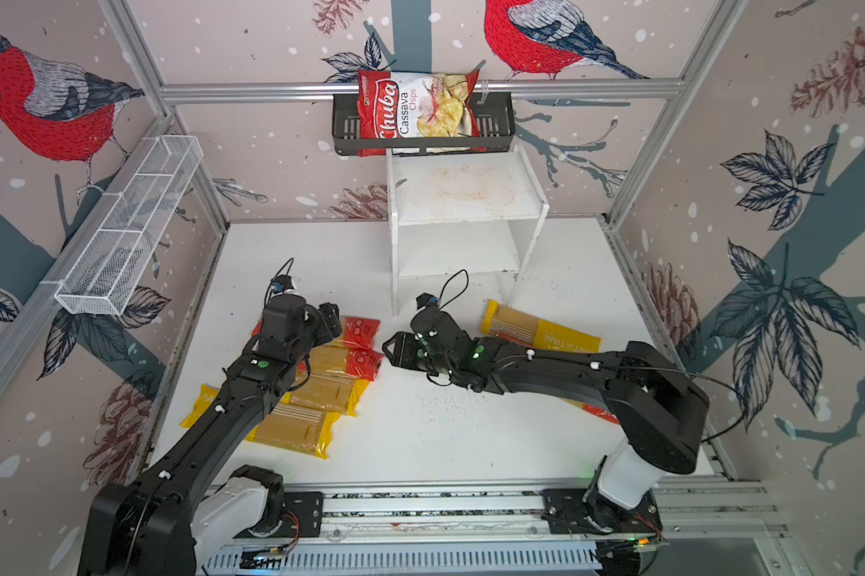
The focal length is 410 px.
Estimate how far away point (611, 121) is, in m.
1.04
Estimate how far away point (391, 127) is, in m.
0.89
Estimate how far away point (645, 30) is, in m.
0.88
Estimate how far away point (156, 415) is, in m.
0.92
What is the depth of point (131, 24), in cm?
83.0
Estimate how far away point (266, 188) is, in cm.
120.3
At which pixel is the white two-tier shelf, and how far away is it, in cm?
(451, 216), 77.8 cm
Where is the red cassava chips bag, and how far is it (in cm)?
(389, 104), 88.1 cm
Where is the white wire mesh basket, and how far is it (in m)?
(99, 279), 0.710 m
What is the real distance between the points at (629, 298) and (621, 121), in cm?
45.1
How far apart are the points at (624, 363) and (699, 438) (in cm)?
10.5
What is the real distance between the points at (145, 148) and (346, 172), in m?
0.47
